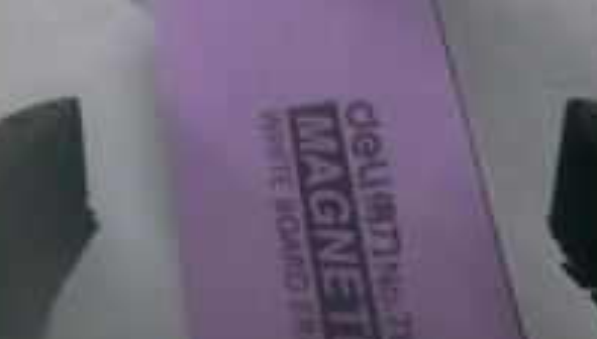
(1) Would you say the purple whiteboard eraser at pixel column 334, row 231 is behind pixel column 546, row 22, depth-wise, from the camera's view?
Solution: no
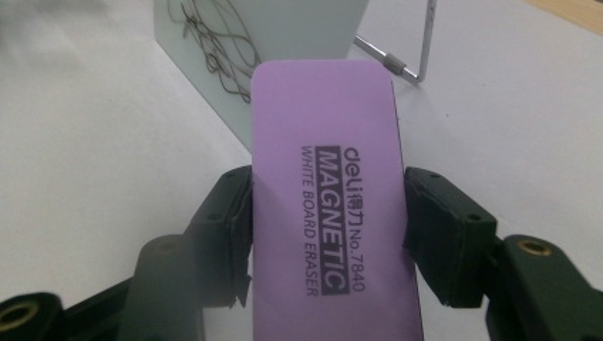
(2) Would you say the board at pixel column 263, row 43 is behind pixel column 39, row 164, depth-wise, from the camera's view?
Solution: no
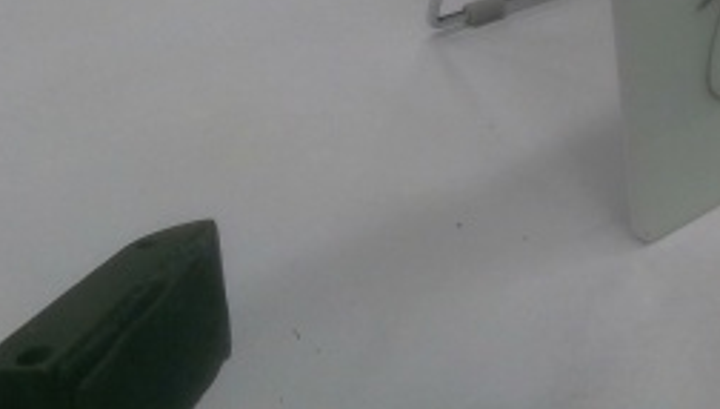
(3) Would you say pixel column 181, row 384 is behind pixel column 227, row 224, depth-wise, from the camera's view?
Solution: no
